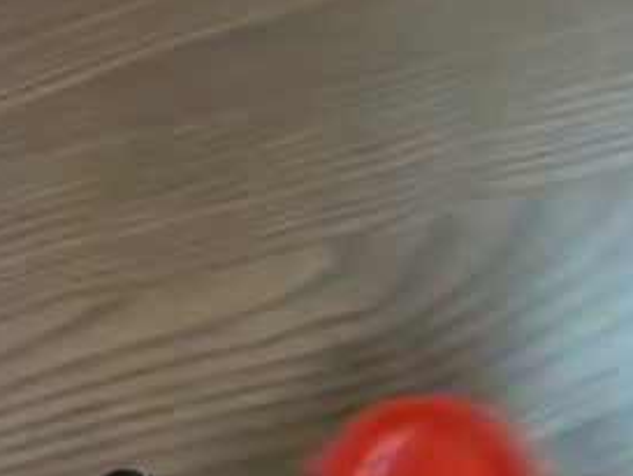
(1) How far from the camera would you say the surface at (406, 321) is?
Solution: 24.2 centimeters
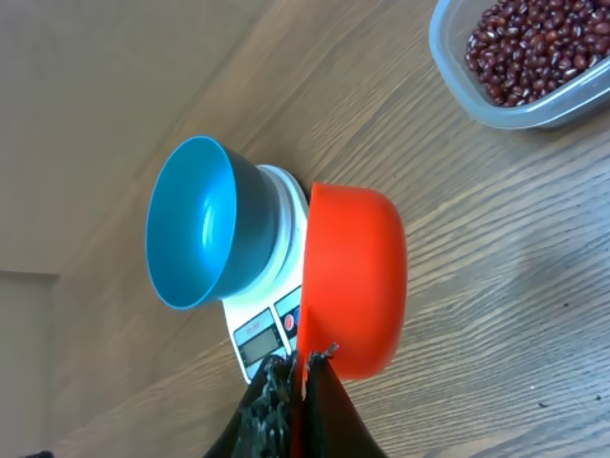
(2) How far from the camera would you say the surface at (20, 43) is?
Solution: 49.2 centimeters
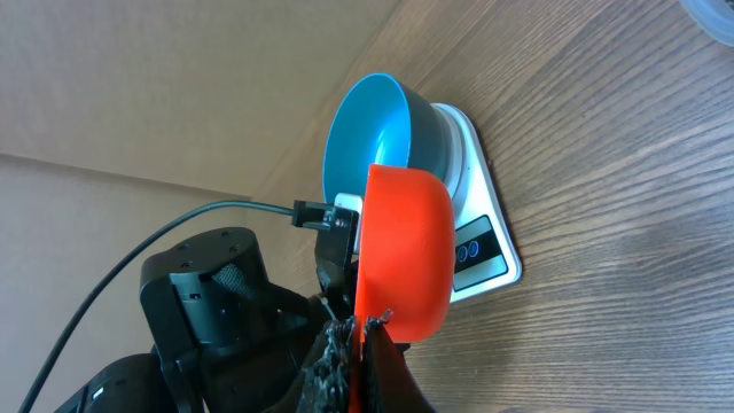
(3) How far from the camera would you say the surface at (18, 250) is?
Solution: 76.1 centimeters
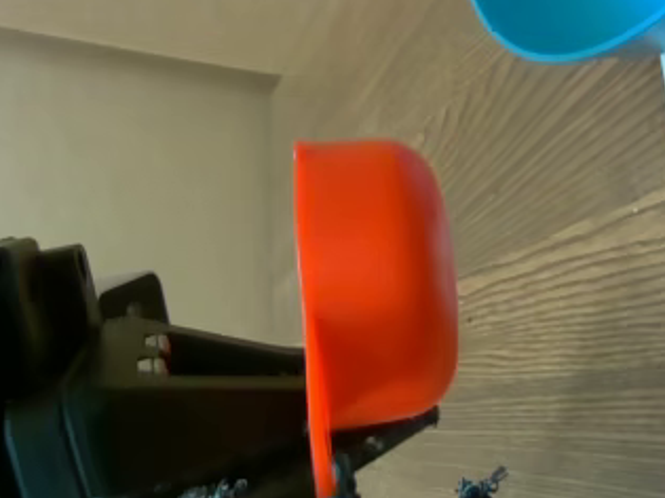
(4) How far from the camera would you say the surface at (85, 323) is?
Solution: 15.4 centimeters
